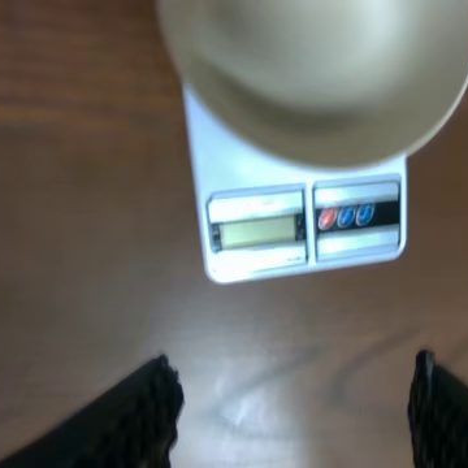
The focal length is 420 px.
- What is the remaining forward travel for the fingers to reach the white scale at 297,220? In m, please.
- About 0.205 m
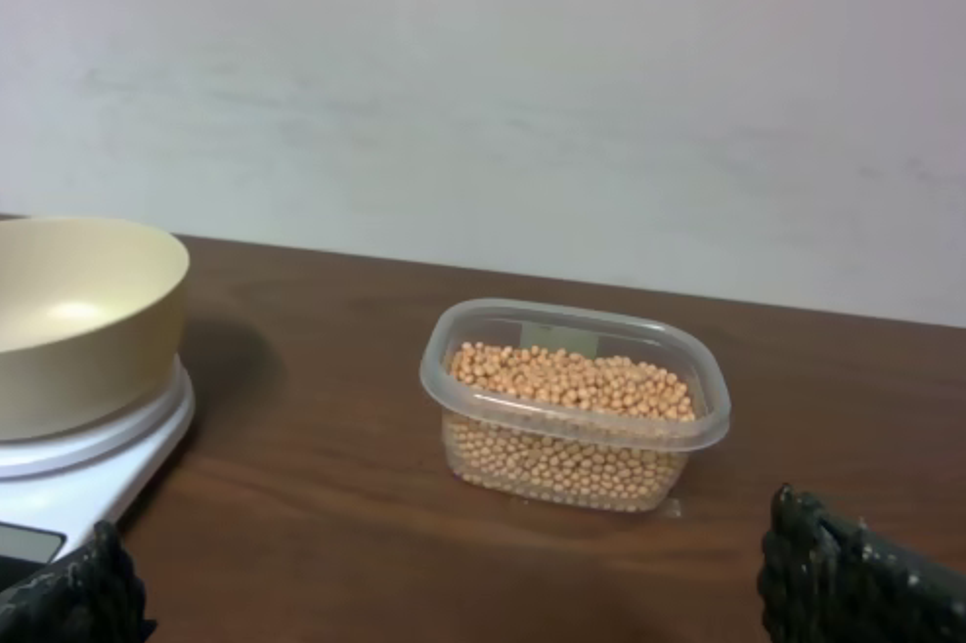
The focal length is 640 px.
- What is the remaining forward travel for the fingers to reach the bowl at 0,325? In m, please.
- About 0.276 m
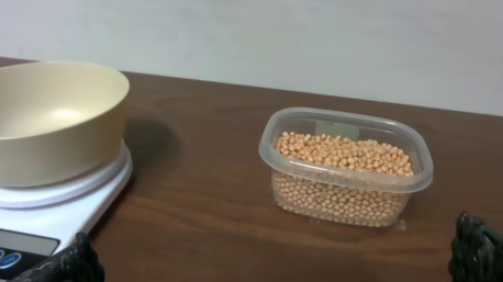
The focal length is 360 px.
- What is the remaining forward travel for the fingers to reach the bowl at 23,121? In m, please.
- About 0.277 m
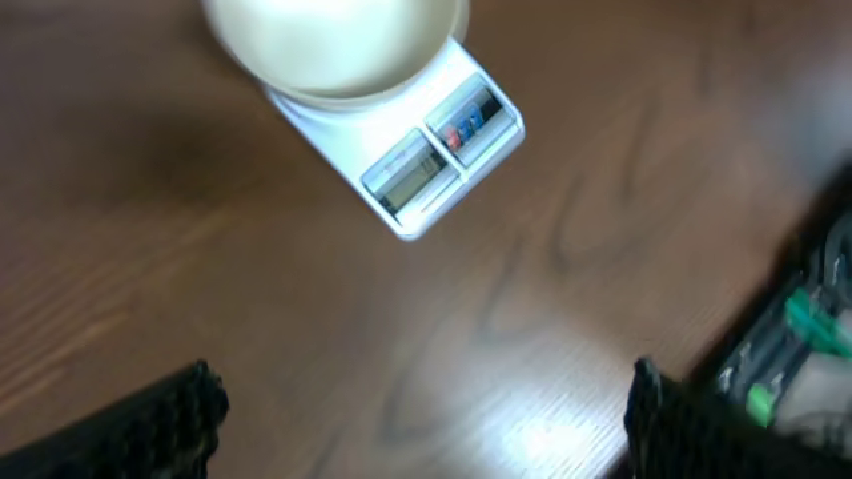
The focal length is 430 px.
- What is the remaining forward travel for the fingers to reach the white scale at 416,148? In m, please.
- About 0.288 m
